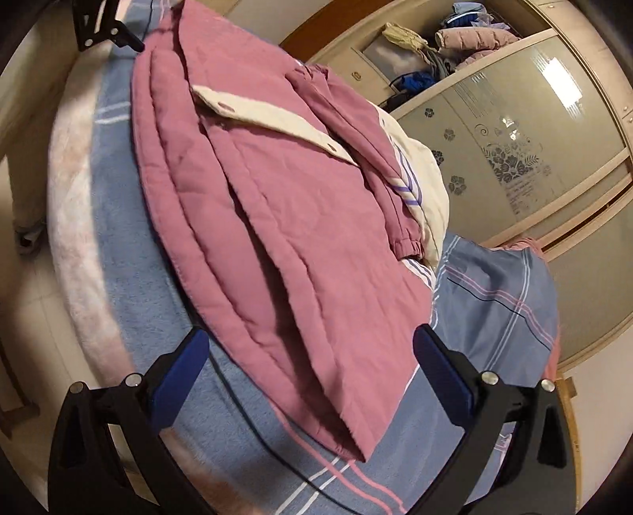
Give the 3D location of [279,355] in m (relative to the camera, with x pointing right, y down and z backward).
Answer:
(-0.022, 0.062, -0.146)

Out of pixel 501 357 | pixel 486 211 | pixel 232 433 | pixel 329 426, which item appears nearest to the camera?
pixel 232 433

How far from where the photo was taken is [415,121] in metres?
0.977

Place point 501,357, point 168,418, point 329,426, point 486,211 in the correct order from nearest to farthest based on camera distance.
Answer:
1. point 168,418
2. point 329,426
3. point 501,357
4. point 486,211

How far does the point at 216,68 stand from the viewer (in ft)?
0.633

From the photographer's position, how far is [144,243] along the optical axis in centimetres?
11.6

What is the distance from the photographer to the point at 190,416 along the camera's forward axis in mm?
96

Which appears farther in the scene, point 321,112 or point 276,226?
point 321,112

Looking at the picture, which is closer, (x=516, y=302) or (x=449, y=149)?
(x=516, y=302)

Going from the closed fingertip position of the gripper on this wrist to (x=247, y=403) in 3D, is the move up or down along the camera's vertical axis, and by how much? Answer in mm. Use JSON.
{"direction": "down", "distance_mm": 49}

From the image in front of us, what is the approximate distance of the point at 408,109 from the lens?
96.6cm

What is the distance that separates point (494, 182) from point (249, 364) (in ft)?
4.026

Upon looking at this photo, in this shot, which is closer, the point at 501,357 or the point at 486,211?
the point at 501,357

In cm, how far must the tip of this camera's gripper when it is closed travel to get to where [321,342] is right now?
3.7

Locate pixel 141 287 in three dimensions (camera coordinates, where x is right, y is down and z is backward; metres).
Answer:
(-0.091, 0.016, -0.106)

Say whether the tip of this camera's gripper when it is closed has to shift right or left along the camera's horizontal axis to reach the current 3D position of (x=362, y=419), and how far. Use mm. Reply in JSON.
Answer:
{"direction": "right", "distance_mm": 37}

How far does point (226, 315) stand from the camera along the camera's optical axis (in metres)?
0.134

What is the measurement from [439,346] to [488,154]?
1197mm

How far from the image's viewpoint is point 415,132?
1.002m

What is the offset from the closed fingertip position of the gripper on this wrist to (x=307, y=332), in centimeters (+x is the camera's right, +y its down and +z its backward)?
(-0.5, 1.2, -2.7)

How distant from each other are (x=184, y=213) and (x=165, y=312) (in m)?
0.061

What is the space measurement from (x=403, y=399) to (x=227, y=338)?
21.8 centimetres

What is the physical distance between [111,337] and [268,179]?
6.14 inches

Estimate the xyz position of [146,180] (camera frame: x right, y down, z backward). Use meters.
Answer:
(-0.105, -0.049, -0.121)

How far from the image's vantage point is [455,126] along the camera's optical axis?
34.87 inches

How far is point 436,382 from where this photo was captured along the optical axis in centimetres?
8.3

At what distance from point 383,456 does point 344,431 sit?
7.9cm
